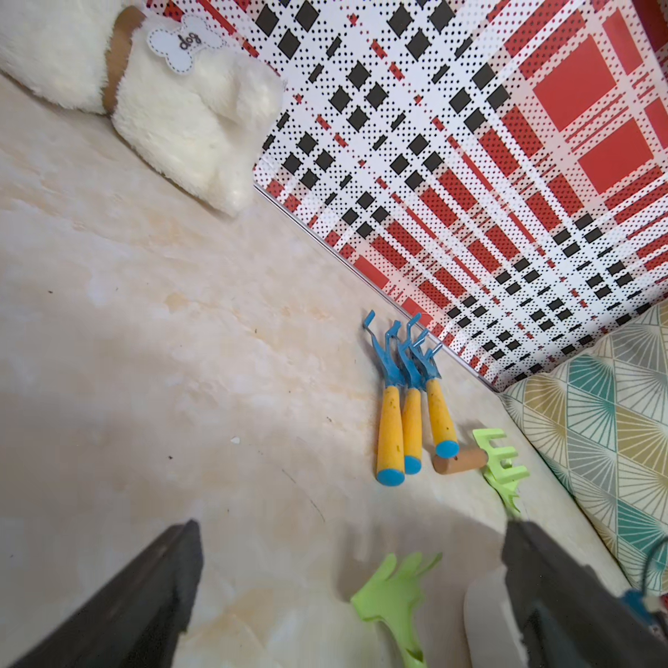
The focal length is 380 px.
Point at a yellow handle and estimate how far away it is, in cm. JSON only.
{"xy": [391, 430], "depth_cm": 36.5}
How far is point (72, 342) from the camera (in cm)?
21.9
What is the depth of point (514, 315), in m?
0.683
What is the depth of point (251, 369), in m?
0.308
